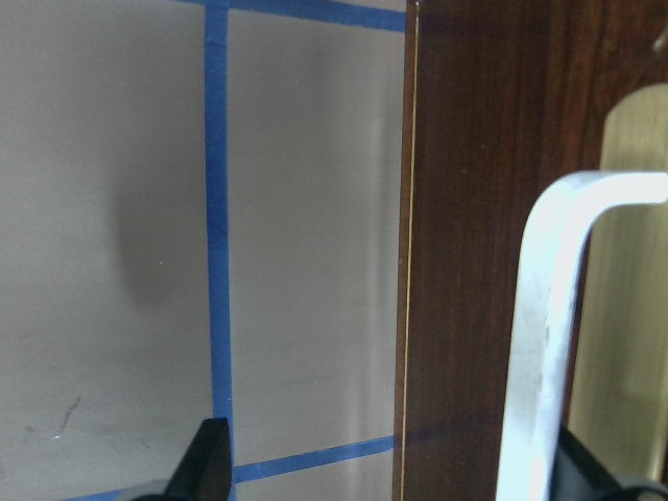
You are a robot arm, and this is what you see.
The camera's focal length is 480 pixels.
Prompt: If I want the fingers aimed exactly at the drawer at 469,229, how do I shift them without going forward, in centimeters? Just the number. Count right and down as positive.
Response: (4.7, -6.1)

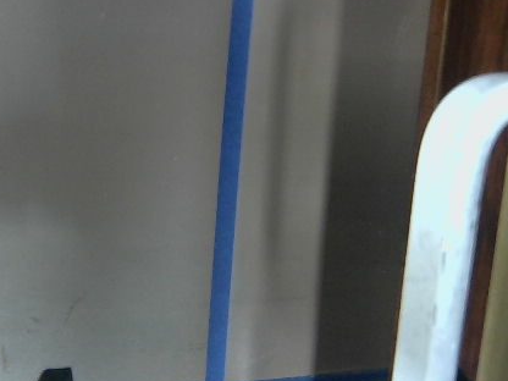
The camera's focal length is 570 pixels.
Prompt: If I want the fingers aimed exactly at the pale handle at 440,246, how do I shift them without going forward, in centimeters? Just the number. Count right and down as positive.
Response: (4.4, -4.4)

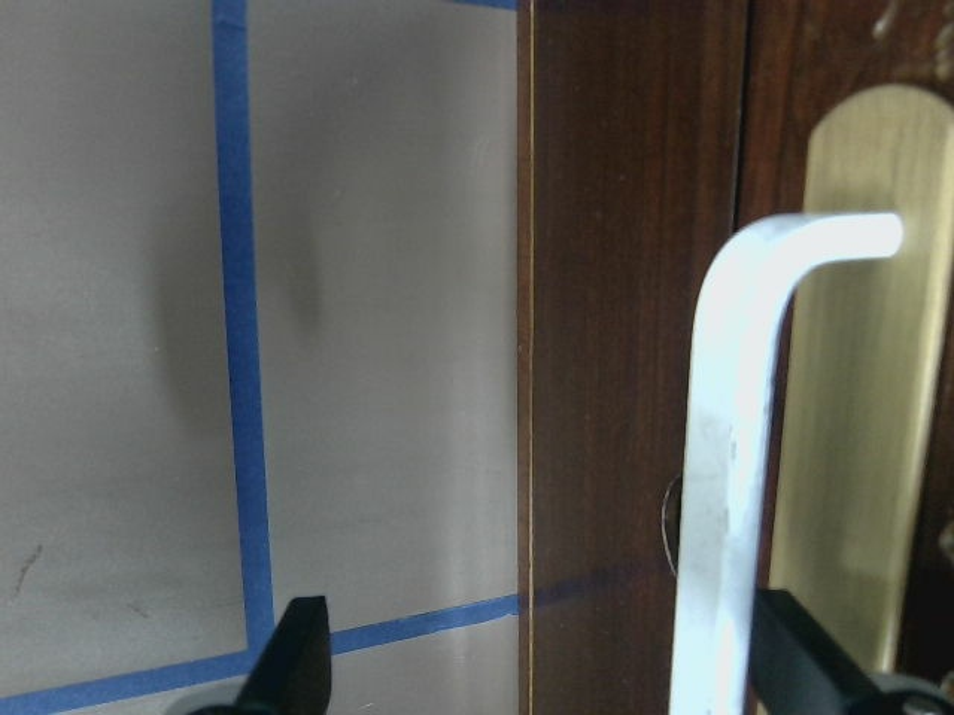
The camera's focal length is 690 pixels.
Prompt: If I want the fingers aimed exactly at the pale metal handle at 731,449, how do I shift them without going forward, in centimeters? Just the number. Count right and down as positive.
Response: (2.9, -4.8)

